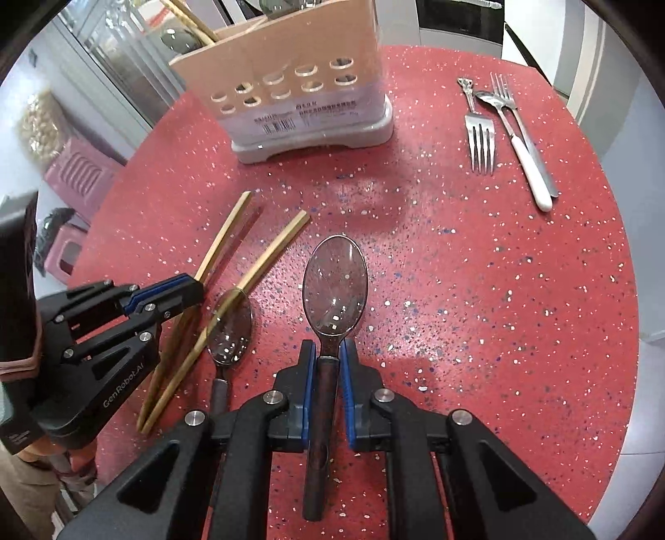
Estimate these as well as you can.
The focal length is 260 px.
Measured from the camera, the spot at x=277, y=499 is 11.9 cm away.
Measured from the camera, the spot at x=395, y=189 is 17.4 cm away.
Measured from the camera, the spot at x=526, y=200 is 14.3 cm away.
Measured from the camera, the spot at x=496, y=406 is 11.0 cm away.
